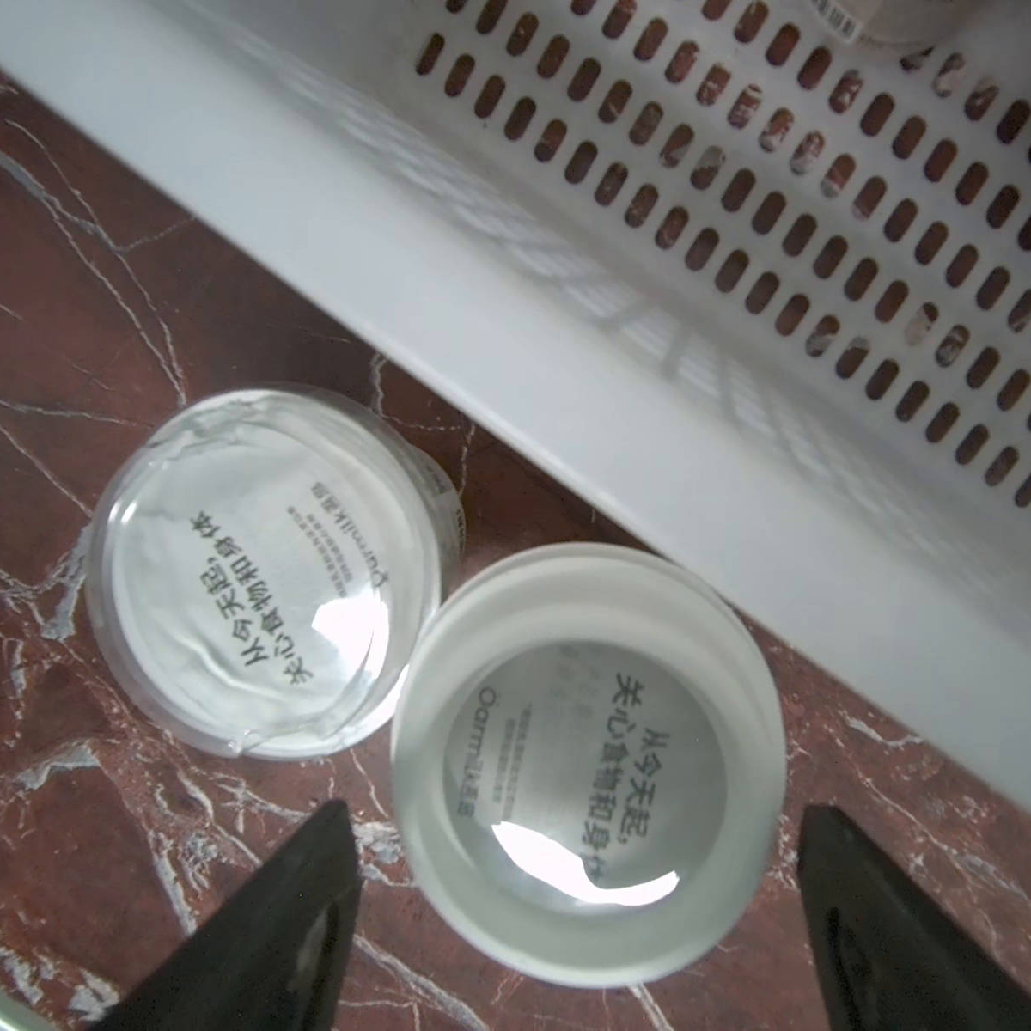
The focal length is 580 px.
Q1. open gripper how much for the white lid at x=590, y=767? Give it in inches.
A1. A grasp on the white lid at x=590, y=767 requires a jaw opening of about 2.6 in.

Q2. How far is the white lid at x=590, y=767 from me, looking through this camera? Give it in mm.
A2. The white lid at x=590, y=767 is at a depth of 105 mm.

